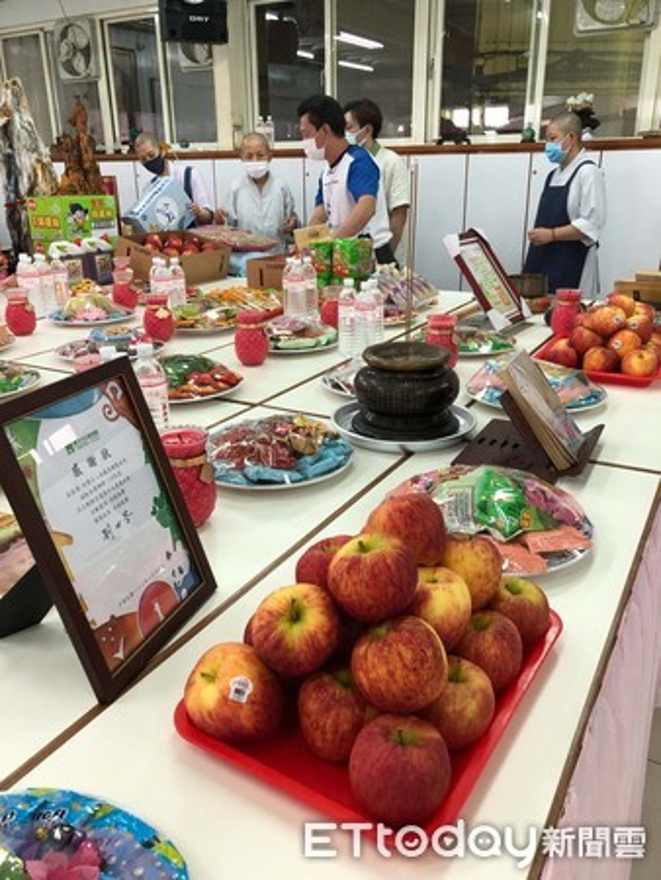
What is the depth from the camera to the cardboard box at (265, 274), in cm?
286.1
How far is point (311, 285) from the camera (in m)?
2.44
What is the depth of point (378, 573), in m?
0.65
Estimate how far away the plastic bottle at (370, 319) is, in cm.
207.2
